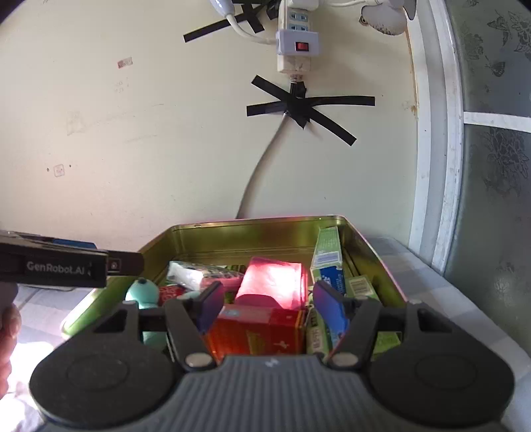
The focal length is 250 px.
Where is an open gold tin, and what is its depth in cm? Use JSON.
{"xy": [252, 223], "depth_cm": 39.1}
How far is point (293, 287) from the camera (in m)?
0.23
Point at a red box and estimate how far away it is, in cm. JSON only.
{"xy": [275, 282], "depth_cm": 24.1}
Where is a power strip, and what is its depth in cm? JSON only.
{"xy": [298, 41], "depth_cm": 27.7}
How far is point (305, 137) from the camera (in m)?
0.39
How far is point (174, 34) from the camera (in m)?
0.30
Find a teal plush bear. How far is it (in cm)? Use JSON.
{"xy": [143, 292], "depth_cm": 19.7}
